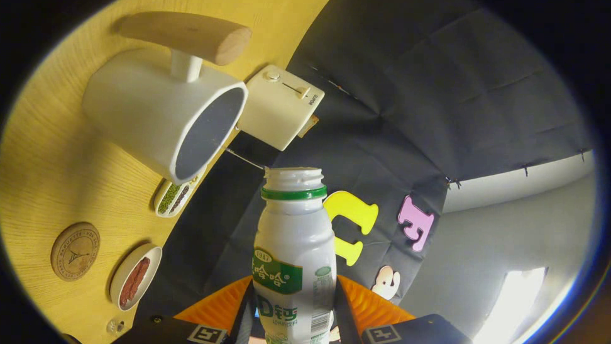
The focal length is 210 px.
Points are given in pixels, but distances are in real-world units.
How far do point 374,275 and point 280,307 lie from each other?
3.569 ft

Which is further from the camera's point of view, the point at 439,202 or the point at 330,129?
the point at 439,202

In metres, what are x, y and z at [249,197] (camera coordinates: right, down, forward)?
(-0.227, 0.113, 0.806)

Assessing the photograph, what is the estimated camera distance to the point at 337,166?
104.8 cm

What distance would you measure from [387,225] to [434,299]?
49.38 inches

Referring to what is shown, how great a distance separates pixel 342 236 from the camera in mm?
933

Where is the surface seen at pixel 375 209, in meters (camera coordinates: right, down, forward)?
(0.385, 0.227, 1.065)

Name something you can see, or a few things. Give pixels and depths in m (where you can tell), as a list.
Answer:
- coaster (74, 251)
- cup (160, 114): 0.097 m
- toaster (280, 106): 0.497 m

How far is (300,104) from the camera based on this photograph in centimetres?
50.2

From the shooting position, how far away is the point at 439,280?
1.376 metres

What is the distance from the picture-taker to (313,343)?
95mm

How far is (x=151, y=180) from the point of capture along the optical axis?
28.9cm

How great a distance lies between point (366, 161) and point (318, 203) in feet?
3.563

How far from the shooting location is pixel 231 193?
781mm

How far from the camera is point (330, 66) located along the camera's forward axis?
102.5 centimetres

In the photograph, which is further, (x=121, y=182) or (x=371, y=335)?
(x=121, y=182)

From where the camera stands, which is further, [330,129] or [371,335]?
[330,129]

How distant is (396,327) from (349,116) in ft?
4.024
